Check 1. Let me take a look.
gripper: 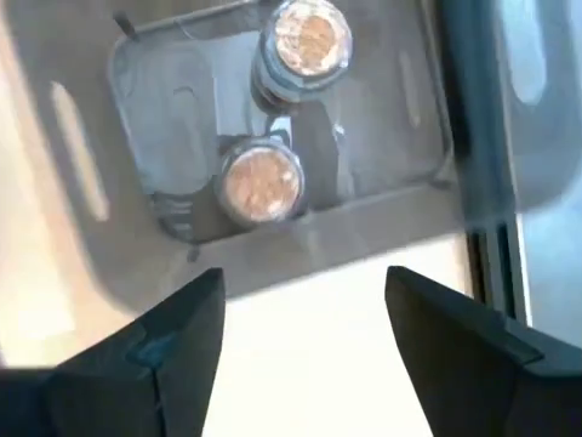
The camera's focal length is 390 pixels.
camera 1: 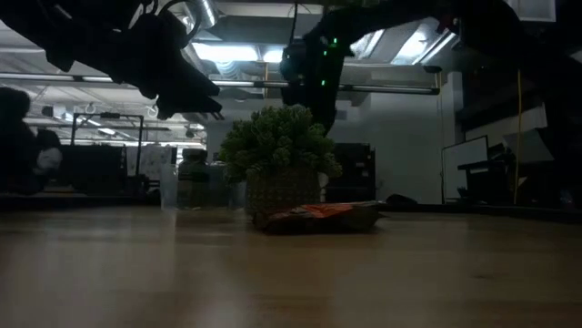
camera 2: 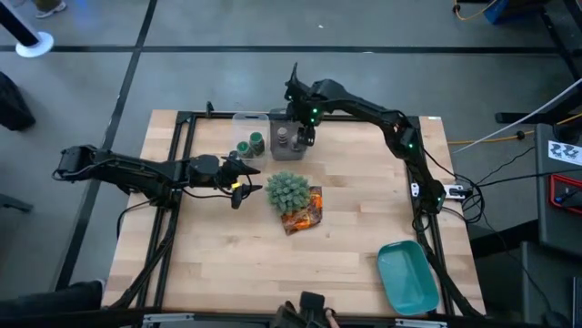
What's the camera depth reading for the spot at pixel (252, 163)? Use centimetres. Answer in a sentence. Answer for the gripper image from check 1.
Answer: Along the camera's viewing axis, the spot at pixel (252, 163) is 16.3 cm out.
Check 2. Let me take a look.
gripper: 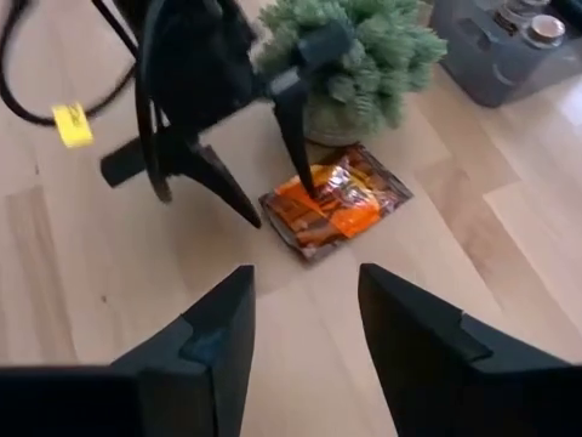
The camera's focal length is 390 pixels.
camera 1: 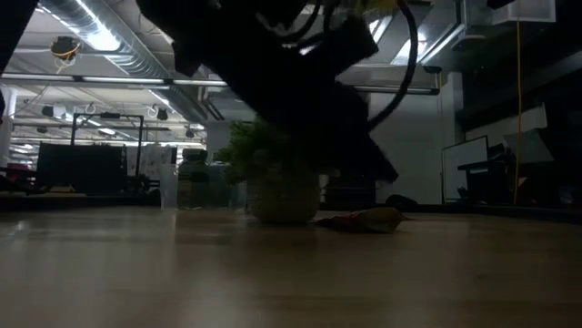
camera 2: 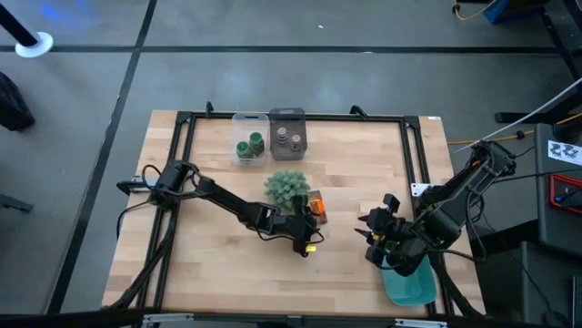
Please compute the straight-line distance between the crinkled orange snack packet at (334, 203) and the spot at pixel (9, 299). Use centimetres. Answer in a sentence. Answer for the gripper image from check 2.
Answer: A straight line from the crinkled orange snack packet at (334, 203) to the spot at pixel (9, 299) would be 28.2 cm long.
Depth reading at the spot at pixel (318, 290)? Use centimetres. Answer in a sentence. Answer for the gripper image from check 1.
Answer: The depth of the spot at pixel (318, 290) is 23.8 cm.
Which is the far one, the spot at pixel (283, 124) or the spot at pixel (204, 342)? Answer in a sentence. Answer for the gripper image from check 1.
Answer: When the spot at pixel (283, 124) and the spot at pixel (204, 342) are compared by camera distance, the farther is the spot at pixel (283, 124).
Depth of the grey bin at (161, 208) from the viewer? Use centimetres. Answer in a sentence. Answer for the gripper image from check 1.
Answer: Judging by eye, the grey bin at (161, 208) is 22.2 cm from the camera.
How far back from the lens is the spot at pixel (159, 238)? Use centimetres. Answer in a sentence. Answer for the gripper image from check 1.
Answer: From the lens, the spot at pixel (159, 238) is about 22.4 cm away.
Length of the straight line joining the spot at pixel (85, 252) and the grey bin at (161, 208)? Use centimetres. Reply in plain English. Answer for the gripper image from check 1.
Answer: Straight-line distance, the spot at pixel (85, 252) to the grey bin at (161, 208): 5.1 cm.
